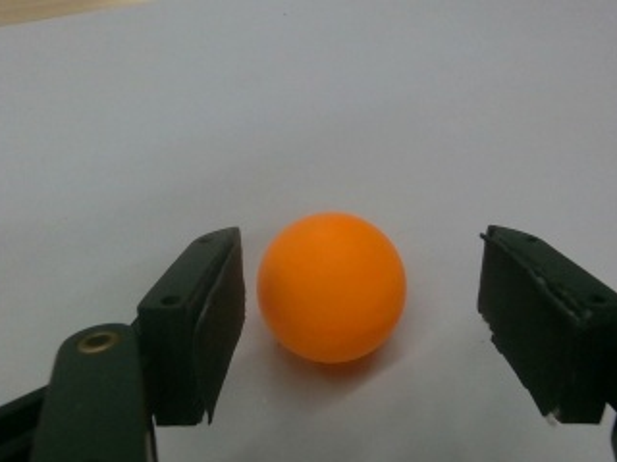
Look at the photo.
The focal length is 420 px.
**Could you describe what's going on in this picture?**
A smooth orange ball rests on a plain white surface. Dark gripper fingers are on either side of it, open and not touching it. A strip of something pale and wood-coloured shows in the top left corner.

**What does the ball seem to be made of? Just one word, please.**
Plastic

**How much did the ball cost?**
Can't tell from the photo.

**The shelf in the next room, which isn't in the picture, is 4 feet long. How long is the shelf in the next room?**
The shelf in the next room is 4 feet long.

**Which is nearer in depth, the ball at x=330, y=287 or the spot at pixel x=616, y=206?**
the ball at x=330, y=287

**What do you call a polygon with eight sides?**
An octagon

